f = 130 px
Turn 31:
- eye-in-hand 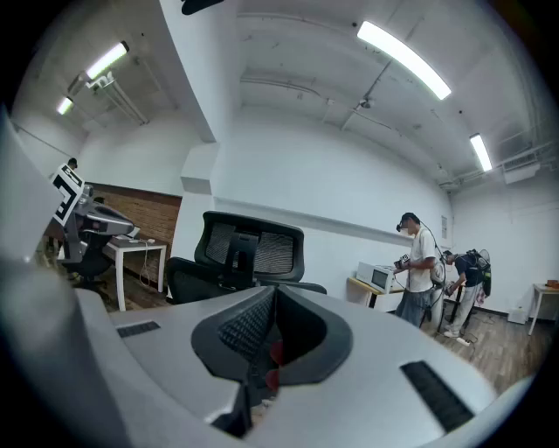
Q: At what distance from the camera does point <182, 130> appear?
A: Its depth is about 1.60 m.
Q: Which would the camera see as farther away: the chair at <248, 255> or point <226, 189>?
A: It would be point <226, 189>.
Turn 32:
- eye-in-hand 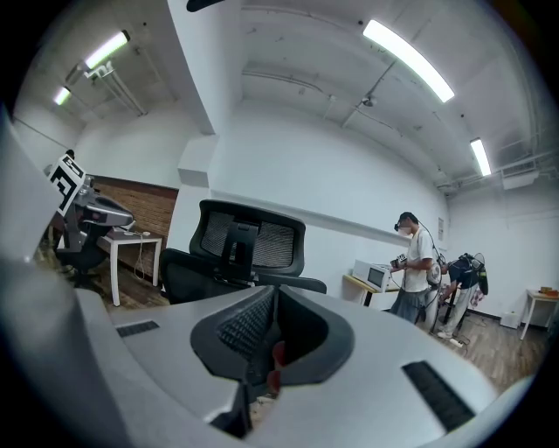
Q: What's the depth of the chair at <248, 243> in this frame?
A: It's 0.29 m away.
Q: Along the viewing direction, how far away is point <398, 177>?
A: 1.99 m.
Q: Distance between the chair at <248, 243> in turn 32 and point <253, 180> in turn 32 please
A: 1.41 m or so.
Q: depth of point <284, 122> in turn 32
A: 1.71 m, roughly.
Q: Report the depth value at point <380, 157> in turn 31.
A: Looks like 1.95 m.
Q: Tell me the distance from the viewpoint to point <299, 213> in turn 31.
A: Point <299, 213> in turn 31 sits about 1.69 m away.
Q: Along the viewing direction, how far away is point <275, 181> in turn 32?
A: The camera is 1.60 m from point <275, 181> in turn 32.
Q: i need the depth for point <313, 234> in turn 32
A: 1.76 m.
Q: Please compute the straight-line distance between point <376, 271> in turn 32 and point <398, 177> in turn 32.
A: About 2.02 m apart.
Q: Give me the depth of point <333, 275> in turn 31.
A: Close to 1.73 m.
